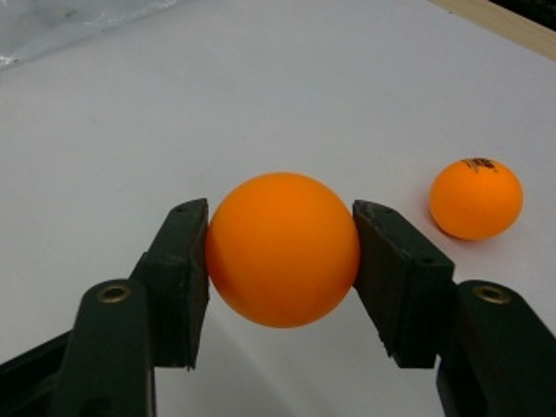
[INFO] which farther point [395, 334] or point [0, 91]: point [0, 91]
[INFO] point [32, 99] depth value (centimeters): 22.3
[INFO] depth at point [353, 164] (centimeters): 22.2
[INFO] depth reading for point [108, 264] (centimeters): 17.0
[INFO] Euclidean distance point [353, 164] to point [32, 99] (centimeters): 20.1
